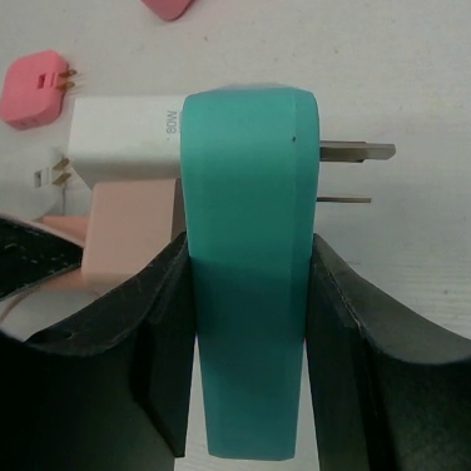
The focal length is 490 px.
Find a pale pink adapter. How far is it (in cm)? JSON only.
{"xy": [35, 84], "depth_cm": 41.0}
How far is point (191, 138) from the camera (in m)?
0.10
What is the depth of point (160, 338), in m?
0.08
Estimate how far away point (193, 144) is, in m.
0.10
